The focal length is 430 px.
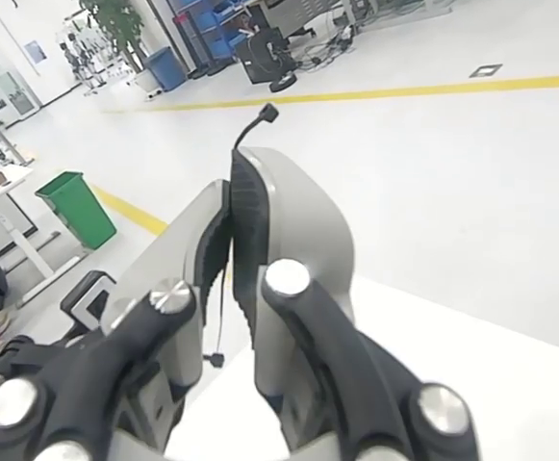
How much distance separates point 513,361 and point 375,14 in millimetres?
4083

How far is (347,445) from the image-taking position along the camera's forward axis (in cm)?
6.8

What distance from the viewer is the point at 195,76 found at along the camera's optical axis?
5288mm

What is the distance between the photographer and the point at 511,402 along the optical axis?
39.0 cm

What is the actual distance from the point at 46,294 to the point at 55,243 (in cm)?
62.7

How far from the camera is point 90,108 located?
6100 mm

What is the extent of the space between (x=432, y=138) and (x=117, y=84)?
220.56 inches

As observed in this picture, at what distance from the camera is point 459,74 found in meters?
2.34

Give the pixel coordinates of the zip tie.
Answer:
[264, 115]

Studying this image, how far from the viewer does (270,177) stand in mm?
104

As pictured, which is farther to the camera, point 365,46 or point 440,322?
point 365,46

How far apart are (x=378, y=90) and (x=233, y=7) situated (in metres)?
2.93

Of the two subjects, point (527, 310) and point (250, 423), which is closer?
point (250, 423)

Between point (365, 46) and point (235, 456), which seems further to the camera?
point (365, 46)

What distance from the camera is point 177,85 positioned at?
5.37m

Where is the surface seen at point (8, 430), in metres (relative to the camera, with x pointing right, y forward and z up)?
(-0.043, 0.066, -0.031)

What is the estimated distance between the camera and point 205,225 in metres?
0.10

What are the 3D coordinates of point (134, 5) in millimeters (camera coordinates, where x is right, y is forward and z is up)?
(-1902, 5050, 2942)
